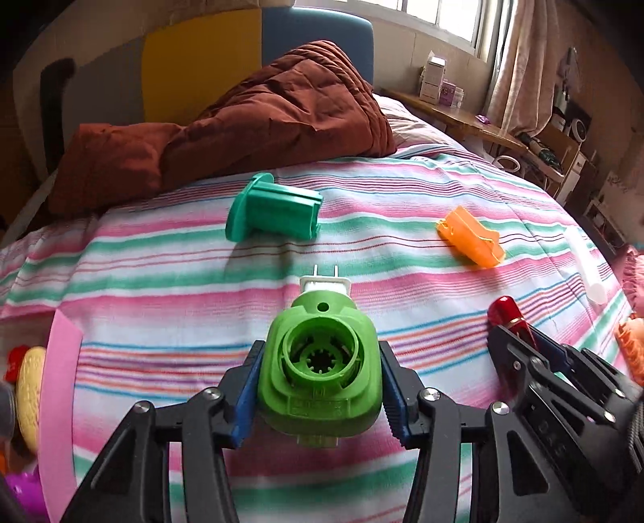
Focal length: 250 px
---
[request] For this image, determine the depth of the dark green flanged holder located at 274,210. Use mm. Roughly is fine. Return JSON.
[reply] {"estimate_mm": 170}
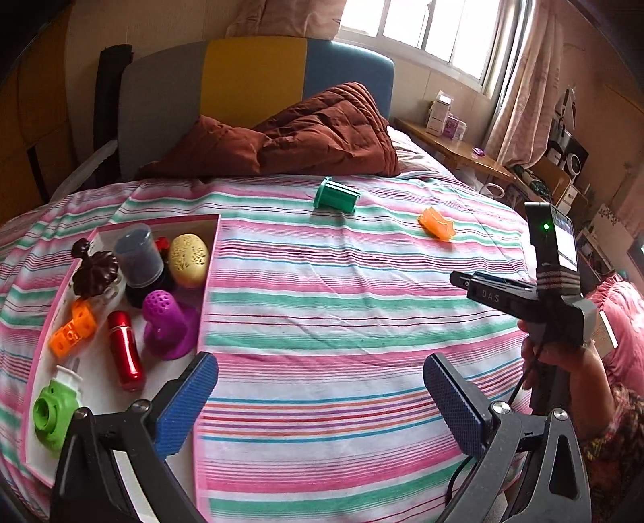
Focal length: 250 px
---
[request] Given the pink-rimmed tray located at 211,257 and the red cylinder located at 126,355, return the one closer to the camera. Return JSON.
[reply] {"estimate": "red cylinder"}
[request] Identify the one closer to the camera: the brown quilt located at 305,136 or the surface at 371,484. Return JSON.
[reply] {"estimate": "surface at 371,484"}
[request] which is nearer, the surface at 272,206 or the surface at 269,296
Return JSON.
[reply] {"estimate": "surface at 269,296"}
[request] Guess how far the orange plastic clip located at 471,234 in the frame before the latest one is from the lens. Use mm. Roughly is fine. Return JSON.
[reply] {"estimate_mm": 185}
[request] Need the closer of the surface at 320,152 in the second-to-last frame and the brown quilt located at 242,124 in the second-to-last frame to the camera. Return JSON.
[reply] {"estimate": "brown quilt located at 242,124 in the second-to-last frame"}
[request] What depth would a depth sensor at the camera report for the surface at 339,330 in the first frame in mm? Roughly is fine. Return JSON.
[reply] {"estimate_mm": 91}
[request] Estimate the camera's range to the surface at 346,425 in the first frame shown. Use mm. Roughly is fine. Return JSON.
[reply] {"estimate_mm": 77}
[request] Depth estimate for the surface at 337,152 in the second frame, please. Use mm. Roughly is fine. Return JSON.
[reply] {"estimate_mm": 410}
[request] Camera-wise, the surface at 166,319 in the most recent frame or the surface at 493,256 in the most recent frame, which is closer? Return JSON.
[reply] {"estimate": "surface at 166,319 in the most recent frame"}
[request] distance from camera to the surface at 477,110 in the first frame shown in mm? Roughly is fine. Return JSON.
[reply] {"estimate_mm": 1004}
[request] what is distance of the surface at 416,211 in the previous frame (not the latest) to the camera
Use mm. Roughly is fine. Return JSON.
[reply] {"estimate_mm": 229}
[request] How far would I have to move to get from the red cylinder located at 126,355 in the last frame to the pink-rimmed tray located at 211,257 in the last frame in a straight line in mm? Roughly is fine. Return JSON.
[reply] {"estimate_mm": 117}
